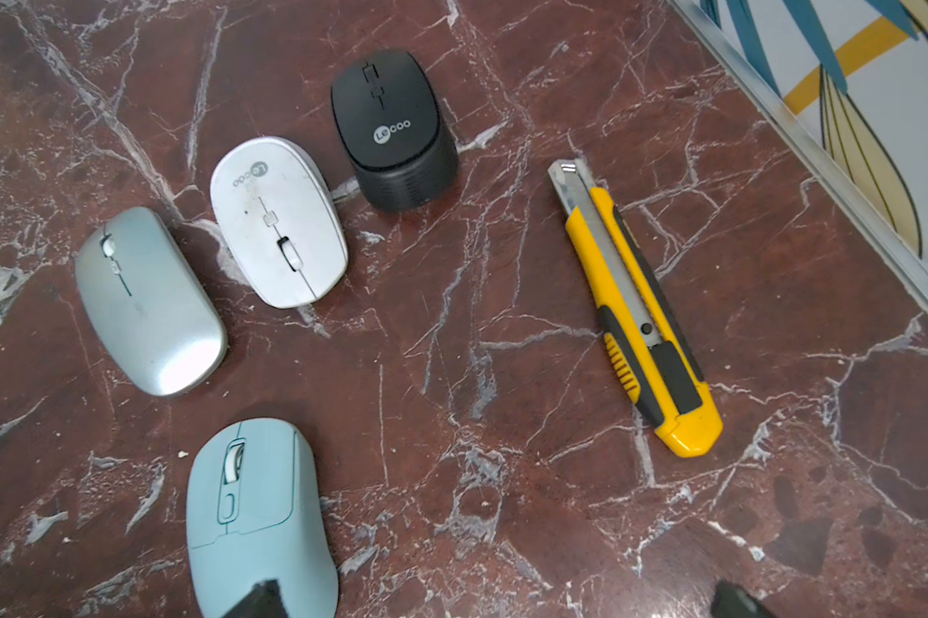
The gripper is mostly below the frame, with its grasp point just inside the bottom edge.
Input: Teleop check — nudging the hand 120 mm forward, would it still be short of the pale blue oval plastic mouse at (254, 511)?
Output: No.
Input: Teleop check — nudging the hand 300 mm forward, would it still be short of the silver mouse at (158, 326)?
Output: No.
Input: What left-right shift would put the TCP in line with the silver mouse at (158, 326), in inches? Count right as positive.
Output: -7.1
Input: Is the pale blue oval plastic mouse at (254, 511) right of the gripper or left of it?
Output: left
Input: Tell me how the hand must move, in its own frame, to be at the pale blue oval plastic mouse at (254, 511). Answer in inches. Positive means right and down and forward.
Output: [-4.3, 2.3, 3.4]
